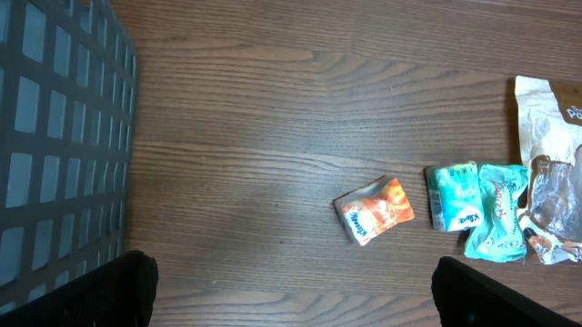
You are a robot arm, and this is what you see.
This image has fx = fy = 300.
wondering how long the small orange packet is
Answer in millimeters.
About 77 millimetres.
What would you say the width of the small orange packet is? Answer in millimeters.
About 53 millimetres.
